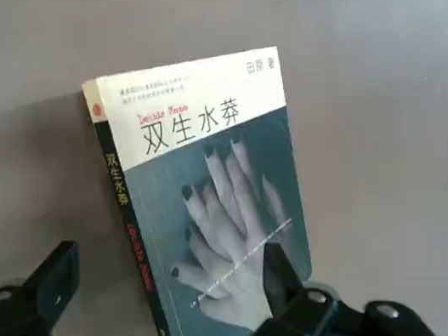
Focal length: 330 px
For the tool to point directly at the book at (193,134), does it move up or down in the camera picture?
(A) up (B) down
A
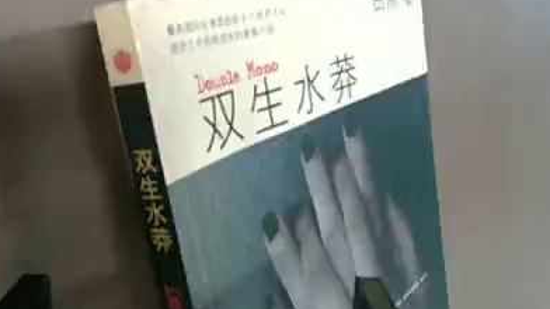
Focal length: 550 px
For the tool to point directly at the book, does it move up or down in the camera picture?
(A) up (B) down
A
